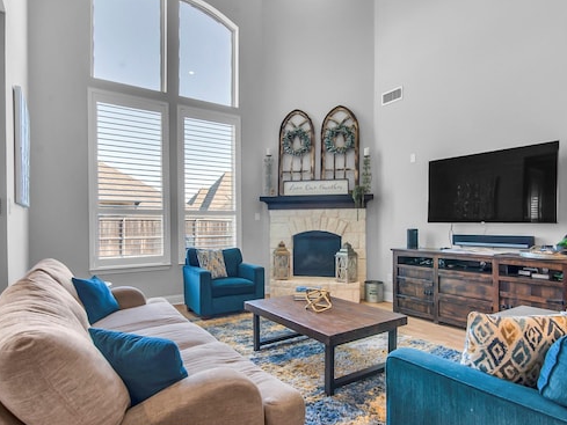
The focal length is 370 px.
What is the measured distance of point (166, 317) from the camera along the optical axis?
2.63 m

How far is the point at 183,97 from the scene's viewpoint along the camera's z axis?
205 inches

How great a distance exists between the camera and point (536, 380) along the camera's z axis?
1.13 m

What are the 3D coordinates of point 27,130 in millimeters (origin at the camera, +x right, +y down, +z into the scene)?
(-2295, -737, 3445)

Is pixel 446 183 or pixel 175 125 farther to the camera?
pixel 175 125

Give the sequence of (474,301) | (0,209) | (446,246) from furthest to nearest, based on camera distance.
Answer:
(446,246), (474,301), (0,209)

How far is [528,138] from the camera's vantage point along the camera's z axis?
12.1 feet

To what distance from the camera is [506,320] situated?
1177mm

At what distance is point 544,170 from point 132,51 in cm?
498

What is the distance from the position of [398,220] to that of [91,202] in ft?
12.7

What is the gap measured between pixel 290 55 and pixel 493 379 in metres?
5.54

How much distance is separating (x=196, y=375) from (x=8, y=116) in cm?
232

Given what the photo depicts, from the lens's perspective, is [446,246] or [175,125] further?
[175,125]

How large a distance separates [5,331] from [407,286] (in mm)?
3954

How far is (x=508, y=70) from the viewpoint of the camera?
12.6 ft

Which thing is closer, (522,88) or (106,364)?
(106,364)

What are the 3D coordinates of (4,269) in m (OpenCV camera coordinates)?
(-1.79, 0.37, 2.45)

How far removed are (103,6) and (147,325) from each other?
432cm

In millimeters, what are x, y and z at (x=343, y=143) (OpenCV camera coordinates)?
(890, -1014, 5393)

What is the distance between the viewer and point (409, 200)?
478 cm

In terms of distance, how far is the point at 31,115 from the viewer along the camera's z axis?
13.8 ft

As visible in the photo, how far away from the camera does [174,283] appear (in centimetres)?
507

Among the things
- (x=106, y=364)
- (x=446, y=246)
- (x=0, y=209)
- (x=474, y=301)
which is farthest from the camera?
(x=446, y=246)
